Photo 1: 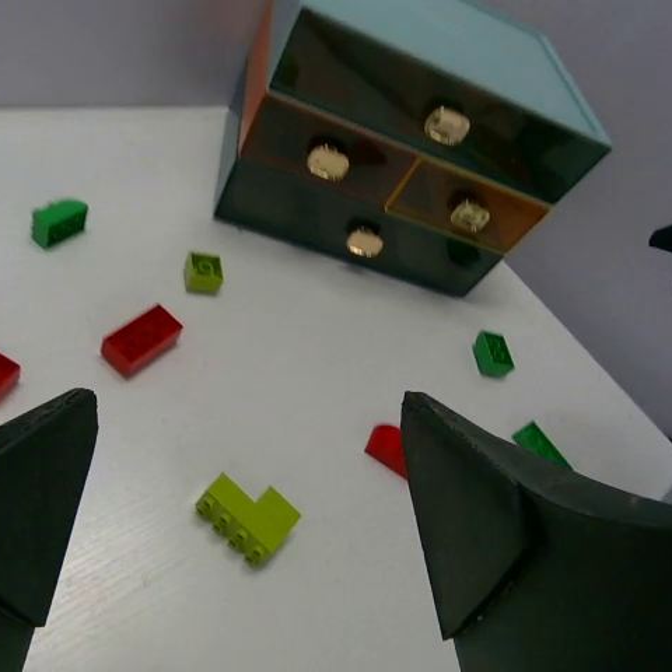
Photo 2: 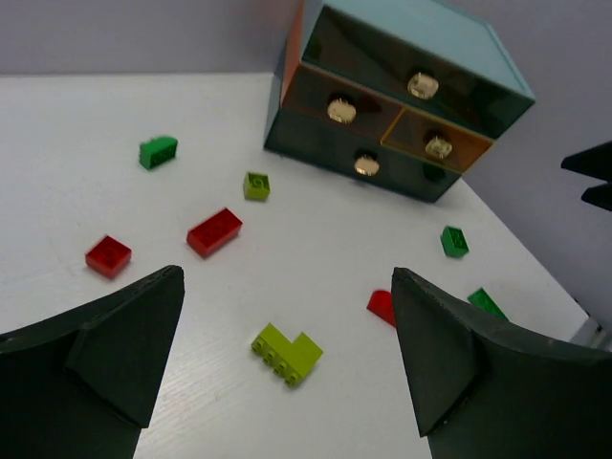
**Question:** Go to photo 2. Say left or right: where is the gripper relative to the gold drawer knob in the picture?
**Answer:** Left.

